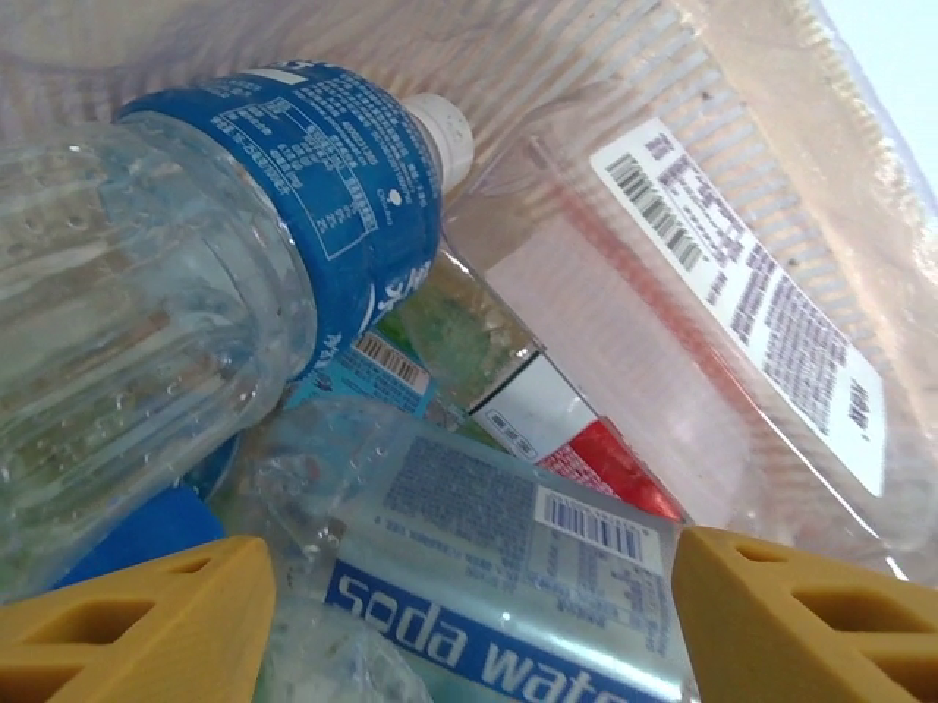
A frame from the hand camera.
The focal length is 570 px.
compared to the barcode sticker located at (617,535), is the bottle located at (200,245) closer to or farther from the camera?
Closer.

In image coordinates, must the barcode sticker move up or down to reach the white cap located at (441,117)?
Up.

Toward the bottle: must the white cap located at (441,117) shift left or right in the frame?
Left.

Judging by the photo, are the gripper fingertips left of the barcode sticker or right of it?
Left.

For the white cap located at (441,117) to reach the bottle, which depth direction relative to the camera is needed: farther or closer?
Closer.

